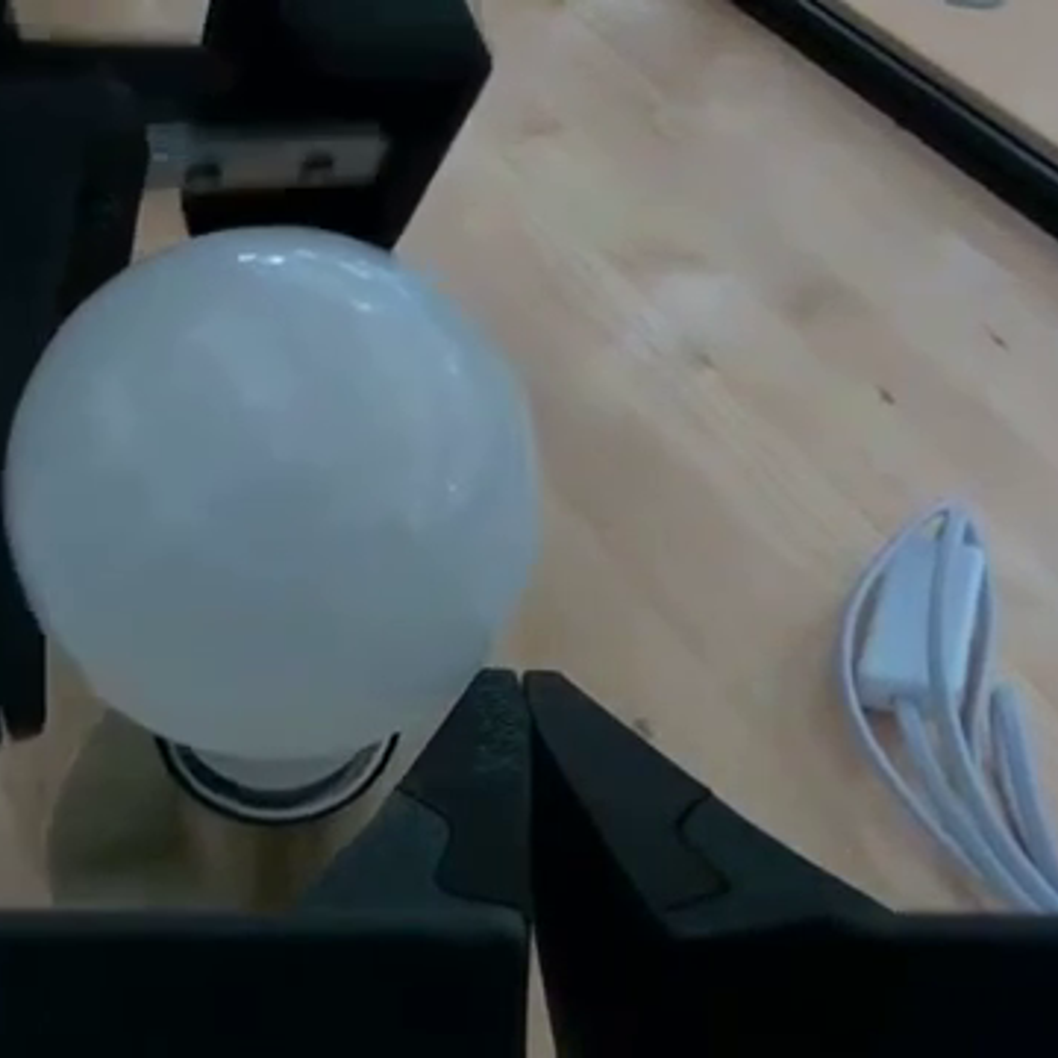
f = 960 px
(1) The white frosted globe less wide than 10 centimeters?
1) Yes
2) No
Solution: 1)
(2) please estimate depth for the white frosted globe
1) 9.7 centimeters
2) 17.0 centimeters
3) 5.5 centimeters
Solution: 1)
